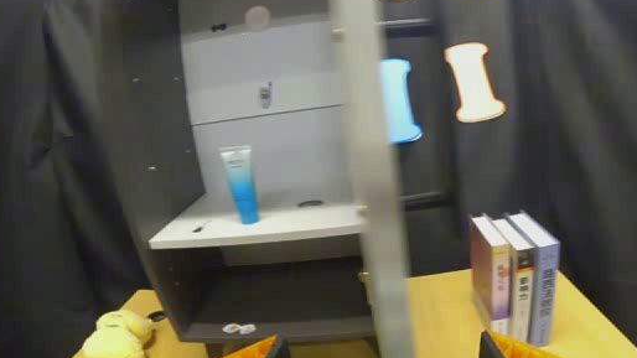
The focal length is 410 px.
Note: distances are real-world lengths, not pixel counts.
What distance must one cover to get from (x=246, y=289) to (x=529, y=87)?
3.407ft

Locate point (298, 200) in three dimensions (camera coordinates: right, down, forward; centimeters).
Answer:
(-3.5, 4.0, 67.7)

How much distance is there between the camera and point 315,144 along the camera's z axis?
772 millimetres

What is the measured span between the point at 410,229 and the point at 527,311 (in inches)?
24.47

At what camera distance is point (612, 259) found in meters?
0.834

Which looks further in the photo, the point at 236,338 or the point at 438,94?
the point at 438,94

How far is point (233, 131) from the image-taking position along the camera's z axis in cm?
77.7

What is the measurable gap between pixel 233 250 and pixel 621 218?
93.6cm

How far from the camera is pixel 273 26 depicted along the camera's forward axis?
73.2cm

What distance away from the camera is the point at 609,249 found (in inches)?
33.38

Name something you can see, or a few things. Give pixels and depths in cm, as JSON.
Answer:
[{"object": "blue tube", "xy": [241, 182], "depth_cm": 59.0}, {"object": "yellow plush toy", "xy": [118, 341], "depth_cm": 65.0}, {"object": "grey cabinet", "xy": [171, 114], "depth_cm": 70.0}]

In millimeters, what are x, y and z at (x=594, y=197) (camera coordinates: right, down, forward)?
(722, 62, 896)

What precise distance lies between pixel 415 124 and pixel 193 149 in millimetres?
656

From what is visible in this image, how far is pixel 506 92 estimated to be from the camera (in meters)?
1.113

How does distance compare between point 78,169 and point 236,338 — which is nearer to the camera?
point 236,338

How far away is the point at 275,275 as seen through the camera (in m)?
0.769

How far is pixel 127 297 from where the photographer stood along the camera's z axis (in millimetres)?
1061

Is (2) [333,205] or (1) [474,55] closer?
(2) [333,205]
